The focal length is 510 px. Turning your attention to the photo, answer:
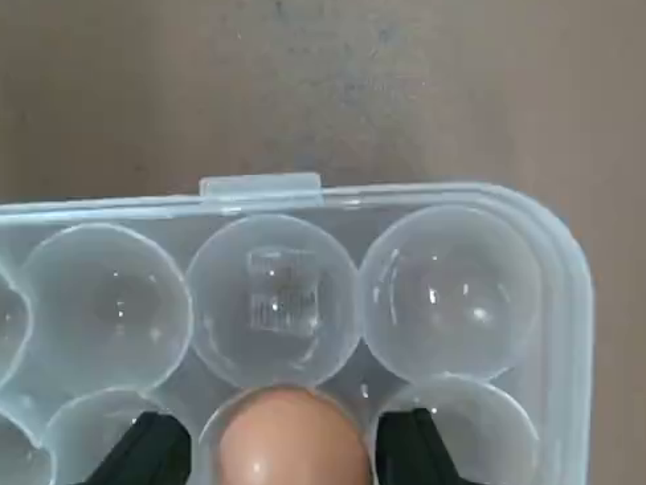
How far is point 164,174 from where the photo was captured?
163 millimetres

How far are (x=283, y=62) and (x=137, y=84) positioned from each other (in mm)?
46

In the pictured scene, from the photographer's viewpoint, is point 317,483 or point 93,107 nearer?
point 317,483

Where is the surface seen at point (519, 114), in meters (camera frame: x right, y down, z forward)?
(0.060, -0.039, 0.159)

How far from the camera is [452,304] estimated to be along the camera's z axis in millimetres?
151

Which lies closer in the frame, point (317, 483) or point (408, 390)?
point (317, 483)

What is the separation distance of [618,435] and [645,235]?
67 mm

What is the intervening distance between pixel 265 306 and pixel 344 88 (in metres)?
0.071

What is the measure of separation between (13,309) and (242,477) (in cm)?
8.3

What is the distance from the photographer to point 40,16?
16.0 cm

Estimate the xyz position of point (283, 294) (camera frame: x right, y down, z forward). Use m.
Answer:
(-0.011, 0.015, 0.150)

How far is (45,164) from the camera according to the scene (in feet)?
0.538

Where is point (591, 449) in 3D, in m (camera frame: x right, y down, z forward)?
(0.090, 0.069, 0.168)

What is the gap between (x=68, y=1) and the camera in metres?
0.159

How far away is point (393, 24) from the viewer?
15.7 centimetres

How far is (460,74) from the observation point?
0.158 meters

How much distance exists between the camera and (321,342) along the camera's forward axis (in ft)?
0.483

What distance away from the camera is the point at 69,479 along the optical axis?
0.499 ft

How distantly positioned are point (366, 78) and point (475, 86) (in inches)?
1.32

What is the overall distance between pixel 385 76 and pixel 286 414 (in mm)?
104

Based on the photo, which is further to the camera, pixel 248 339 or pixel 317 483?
pixel 248 339
